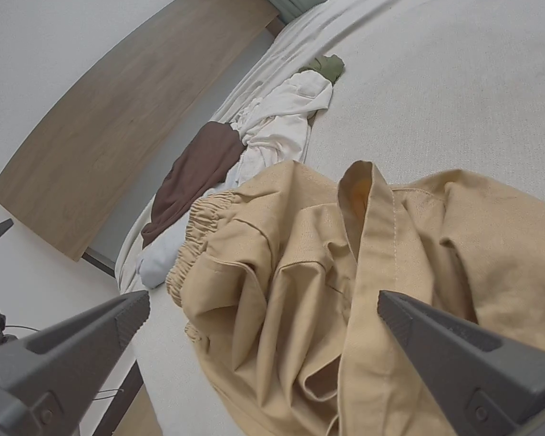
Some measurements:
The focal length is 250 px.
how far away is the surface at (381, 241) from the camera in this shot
4.4 in
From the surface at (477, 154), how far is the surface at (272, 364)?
8.6 in
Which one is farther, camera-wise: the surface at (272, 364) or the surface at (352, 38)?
The surface at (352, 38)
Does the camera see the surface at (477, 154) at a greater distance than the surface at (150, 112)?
Nope
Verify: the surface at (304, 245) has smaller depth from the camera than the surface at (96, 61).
Yep
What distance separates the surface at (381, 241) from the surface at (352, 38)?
20.7 in
